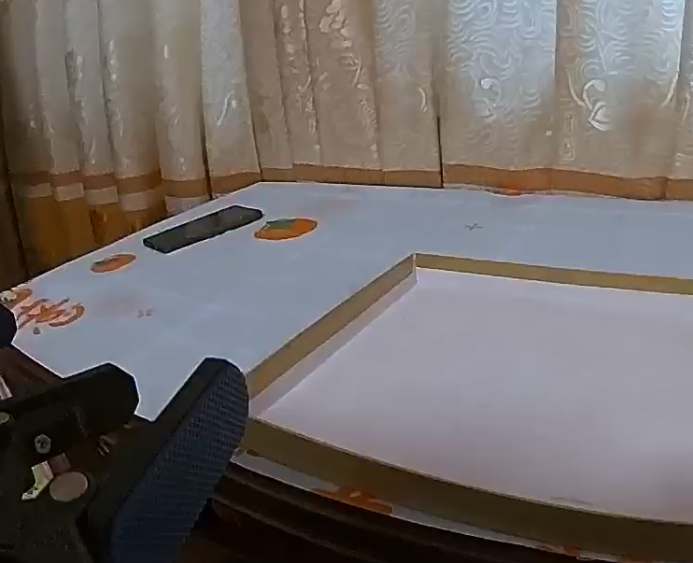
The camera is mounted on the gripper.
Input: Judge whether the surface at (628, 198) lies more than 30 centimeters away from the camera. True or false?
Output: true
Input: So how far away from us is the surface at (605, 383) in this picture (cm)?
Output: 33.9 centimeters
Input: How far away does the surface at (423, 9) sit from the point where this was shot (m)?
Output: 0.705 meters
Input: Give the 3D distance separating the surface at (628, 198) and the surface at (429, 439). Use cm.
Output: 51.8 centimeters
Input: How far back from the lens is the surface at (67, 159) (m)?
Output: 1.214 meters
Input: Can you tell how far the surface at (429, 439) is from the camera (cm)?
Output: 32.5 centimeters
